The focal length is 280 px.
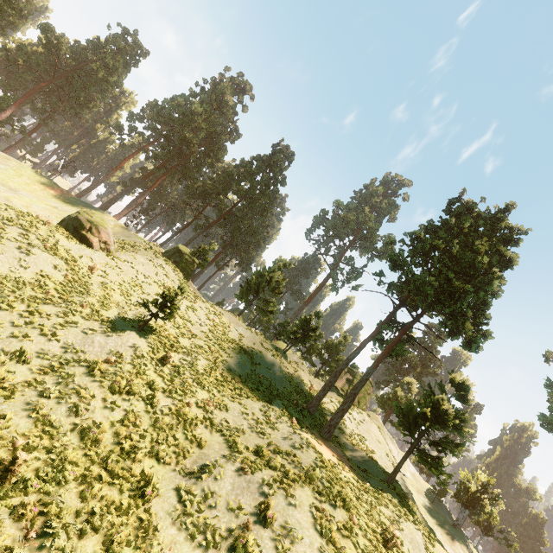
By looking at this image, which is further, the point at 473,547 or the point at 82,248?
the point at 473,547

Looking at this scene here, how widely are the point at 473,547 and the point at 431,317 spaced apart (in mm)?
32793

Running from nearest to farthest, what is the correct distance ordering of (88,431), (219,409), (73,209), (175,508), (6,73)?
(175,508), (88,431), (219,409), (73,209), (6,73)

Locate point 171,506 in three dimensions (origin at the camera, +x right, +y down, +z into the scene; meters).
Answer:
(-3.16, 6.93, 8.32)

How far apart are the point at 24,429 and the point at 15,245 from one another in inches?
472

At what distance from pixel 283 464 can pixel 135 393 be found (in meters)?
6.98

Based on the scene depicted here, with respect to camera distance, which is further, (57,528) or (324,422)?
(324,422)

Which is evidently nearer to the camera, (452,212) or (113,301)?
(113,301)

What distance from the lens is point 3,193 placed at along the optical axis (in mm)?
30891

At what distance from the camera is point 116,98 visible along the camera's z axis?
244 feet

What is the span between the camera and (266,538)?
843 cm

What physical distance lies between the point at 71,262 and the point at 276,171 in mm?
38813

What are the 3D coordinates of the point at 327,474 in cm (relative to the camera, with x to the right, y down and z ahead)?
(227, 890, 1241)

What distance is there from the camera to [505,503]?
6831 cm

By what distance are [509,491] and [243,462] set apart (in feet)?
329

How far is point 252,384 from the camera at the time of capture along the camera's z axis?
64.1 ft

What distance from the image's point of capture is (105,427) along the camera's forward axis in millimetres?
9492

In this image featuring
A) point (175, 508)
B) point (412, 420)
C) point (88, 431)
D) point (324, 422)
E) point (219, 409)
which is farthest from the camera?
point (324, 422)

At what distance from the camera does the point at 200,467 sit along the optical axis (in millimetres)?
10070

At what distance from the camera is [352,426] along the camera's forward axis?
2708 centimetres

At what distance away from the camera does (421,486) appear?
37.0 metres

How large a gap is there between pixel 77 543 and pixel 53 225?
21.4m

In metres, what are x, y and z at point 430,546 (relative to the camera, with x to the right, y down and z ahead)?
(8.30, 14.53, 14.88)
